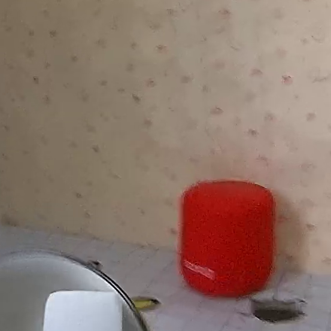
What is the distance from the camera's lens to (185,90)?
0.370 metres

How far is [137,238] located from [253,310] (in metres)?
0.156

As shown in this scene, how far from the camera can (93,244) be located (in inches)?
17.13

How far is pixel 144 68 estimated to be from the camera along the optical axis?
38.0 cm

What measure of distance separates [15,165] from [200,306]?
0.268m

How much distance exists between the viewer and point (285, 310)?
0.302m

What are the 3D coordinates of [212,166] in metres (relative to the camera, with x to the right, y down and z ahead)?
(0.039, 0.000, 0.377)

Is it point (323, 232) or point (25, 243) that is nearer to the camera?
point (323, 232)

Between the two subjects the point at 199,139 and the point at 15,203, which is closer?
the point at 199,139

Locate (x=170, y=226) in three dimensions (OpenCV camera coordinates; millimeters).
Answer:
(5, 55, 408)

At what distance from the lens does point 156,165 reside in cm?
40.1

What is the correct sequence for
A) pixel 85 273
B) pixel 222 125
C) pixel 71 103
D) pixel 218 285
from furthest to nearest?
pixel 71 103 > pixel 222 125 > pixel 218 285 > pixel 85 273

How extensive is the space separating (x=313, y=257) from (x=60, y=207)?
0.852 ft

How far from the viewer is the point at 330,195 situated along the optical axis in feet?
1.104

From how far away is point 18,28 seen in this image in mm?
422

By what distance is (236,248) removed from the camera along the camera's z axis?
0.315 meters

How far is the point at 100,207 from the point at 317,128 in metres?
0.222

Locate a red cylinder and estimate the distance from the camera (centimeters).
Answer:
[227, 237], 31.4 centimeters
